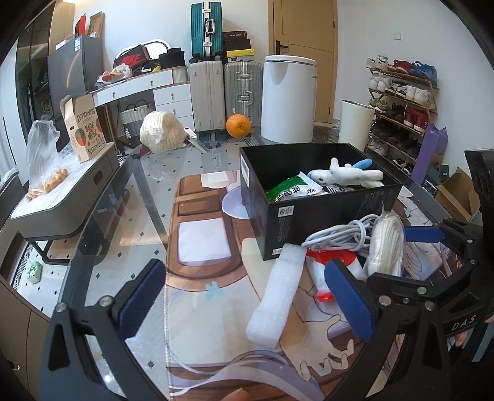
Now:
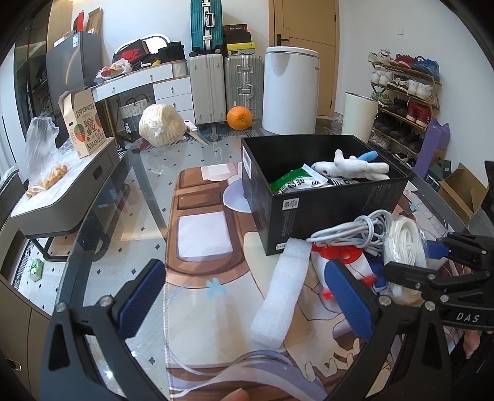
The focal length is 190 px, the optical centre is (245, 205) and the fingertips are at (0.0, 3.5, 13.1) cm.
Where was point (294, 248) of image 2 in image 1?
[289, 253]
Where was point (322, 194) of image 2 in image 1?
[317, 201]
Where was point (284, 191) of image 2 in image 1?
[280, 198]
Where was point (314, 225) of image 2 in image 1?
[309, 231]
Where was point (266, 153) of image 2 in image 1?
[263, 162]
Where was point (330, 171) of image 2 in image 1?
[326, 179]
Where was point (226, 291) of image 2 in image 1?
[224, 294]
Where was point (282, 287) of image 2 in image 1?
[277, 289]
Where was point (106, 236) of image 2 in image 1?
[105, 241]
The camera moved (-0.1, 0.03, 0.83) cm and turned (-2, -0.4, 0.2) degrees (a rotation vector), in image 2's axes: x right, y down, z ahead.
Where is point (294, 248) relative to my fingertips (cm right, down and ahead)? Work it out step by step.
Match in image 1: (289, 253)
Lens distortion: small
Corrected for the turn = (289, 253) rotated by (2, 0.4, -0.2) degrees = (290, 246)
Shift in x = 290 - 294 = -4 px, too small to triangulate
Depth by eye ≈ 15.3 cm
Right of the camera ≈ 4.1 cm
Down from the camera ≈ 3.7 cm
Offset = (right, down, depth) - fingertips = (4.1, 3.7, 15.3) - (0.0, 3.5, 13.1) = (4.1, 0.2, 2.2) cm
Between the fingers? no
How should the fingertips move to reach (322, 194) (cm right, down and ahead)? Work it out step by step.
Match in image 1: (317, 201)
Lens distortion: small
Corrected for the turn = (317, 201) rotated by (2, 0.4, -0.2) degrees = (319, 194)
Shift in x = 319 - 322 = -3 px, too small to triangulate
Depth by eye ≈ 14.3 cm
Right of the camera ≈ 6.1 cm
Down from the camera ≈ -0.9 cm
Offset = (right, down, depth) - fingertips = (6.1, -0.9, 14.3) - (0.0, 3.5, 13.1) = (6.1, -4.4, 1.2) cm
Between the fingers? no
